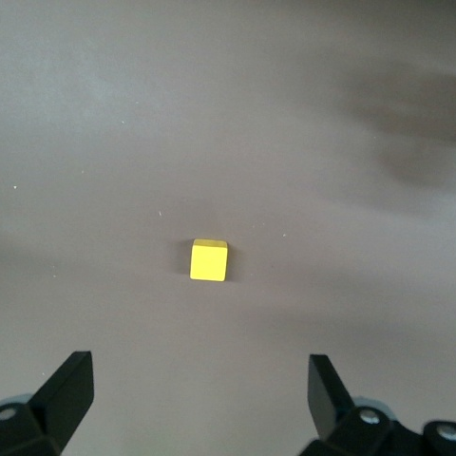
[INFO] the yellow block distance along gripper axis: 14.0 inches
